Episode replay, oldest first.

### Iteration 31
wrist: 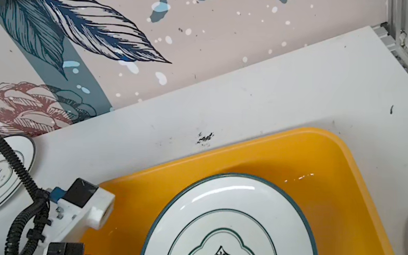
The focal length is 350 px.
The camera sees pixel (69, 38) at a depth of 0.62 m.

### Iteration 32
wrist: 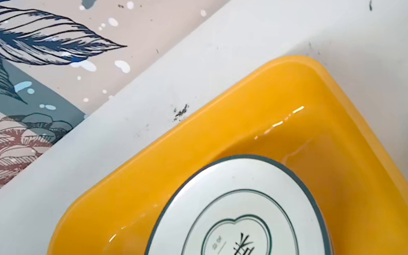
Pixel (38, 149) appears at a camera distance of 0.70 m.
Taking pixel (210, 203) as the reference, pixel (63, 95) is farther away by 0.29 m.
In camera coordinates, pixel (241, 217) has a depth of 0.32 m.
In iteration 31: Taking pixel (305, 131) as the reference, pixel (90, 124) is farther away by 0.28 m.
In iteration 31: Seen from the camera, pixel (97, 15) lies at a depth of 0.60 m.
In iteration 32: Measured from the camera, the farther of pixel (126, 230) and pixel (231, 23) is pixel (231, 23).
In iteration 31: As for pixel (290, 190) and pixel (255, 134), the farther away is pixel (255, 134).
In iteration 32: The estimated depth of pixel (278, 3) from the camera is 0.49 m.
